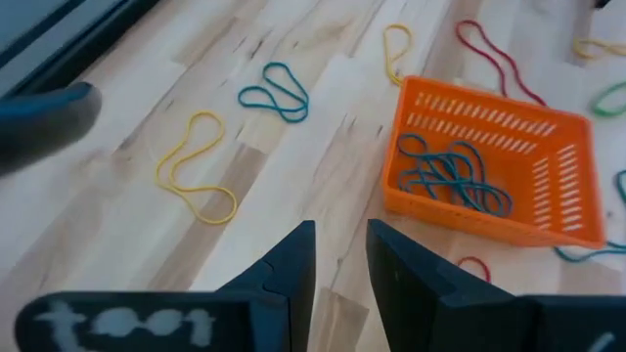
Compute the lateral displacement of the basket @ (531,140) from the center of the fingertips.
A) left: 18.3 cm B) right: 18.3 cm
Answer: B) right: 18.3 cm
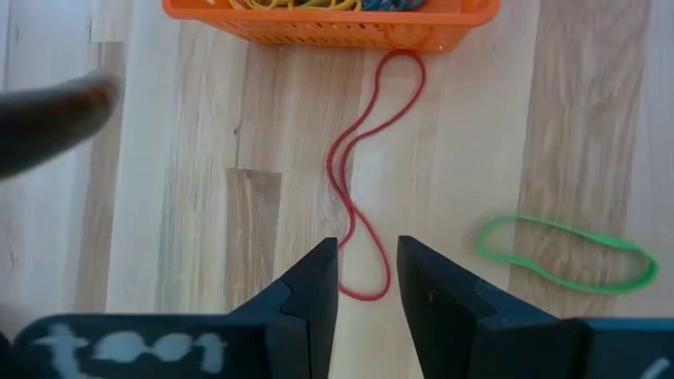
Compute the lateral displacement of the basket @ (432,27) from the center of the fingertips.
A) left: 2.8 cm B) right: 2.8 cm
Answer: B) right: 2.8 cm
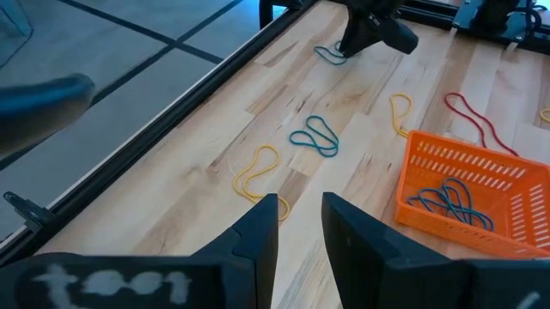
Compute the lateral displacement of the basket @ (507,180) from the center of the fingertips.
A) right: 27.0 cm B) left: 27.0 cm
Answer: A) right: 27.0 cm
